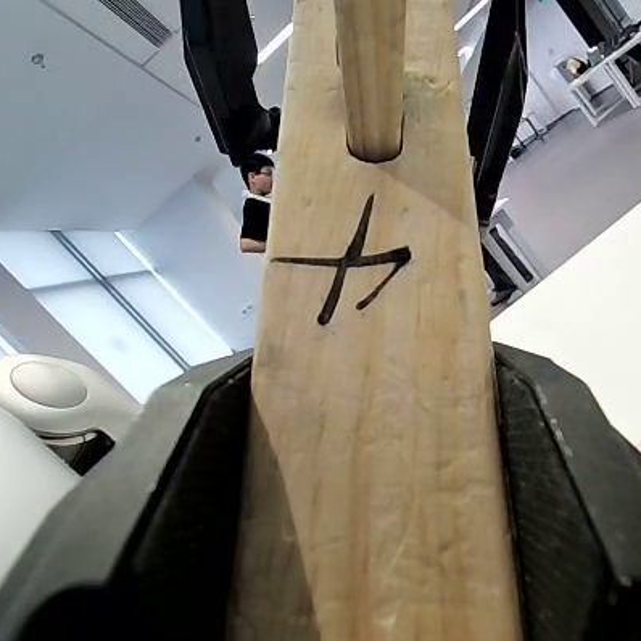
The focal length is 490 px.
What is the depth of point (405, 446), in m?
0.077
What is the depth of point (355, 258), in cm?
9.4
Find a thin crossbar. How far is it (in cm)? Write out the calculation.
Pixel: (368, 36)
Edges: (337, 42), (405, 42)
Apparent size = 405 - 337 = 68 px
Real size ≈ 1.2 cm
Distance = focal length × real size / apparent size = 490 × 1.2 / 68 = 8.6 cm
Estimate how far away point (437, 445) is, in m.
0.077
